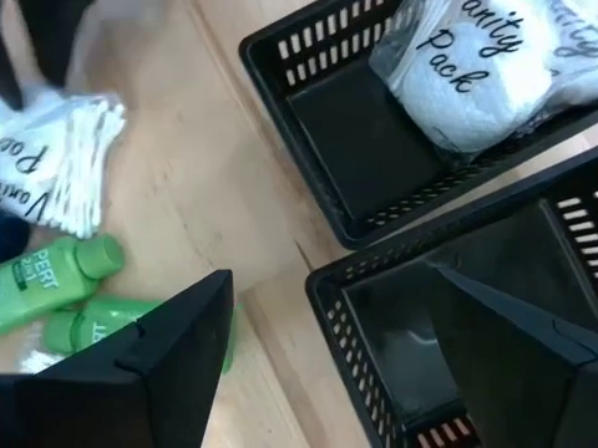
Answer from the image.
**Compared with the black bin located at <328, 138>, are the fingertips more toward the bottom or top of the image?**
bottom

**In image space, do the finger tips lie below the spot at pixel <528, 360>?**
no

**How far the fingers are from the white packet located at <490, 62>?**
13.2 centimeters

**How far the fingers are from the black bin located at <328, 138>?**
14.4 centimeters

